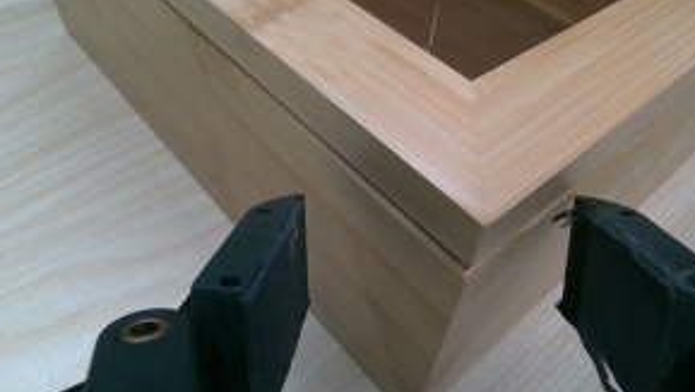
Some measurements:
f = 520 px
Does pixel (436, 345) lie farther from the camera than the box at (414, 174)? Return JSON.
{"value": true}
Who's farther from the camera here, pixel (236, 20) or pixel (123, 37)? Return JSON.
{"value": "pixel (123, 37)"}
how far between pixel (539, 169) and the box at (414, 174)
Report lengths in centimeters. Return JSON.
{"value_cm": 1.8}
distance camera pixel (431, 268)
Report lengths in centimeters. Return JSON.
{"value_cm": 8.1}
